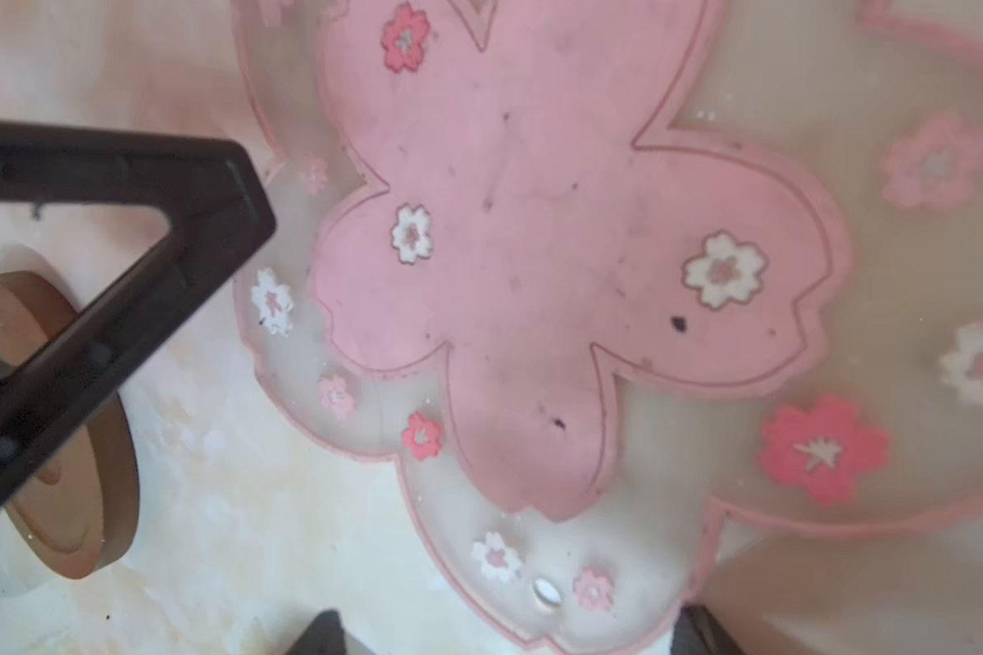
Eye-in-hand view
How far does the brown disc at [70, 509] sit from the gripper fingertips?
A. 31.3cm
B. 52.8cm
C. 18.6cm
C
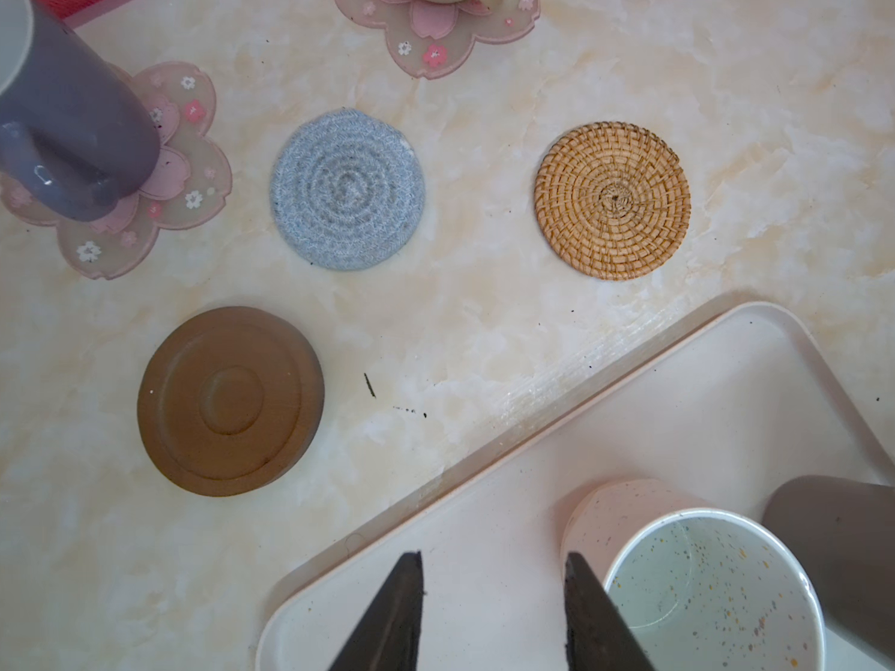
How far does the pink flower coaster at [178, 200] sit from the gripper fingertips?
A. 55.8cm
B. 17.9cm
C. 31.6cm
C
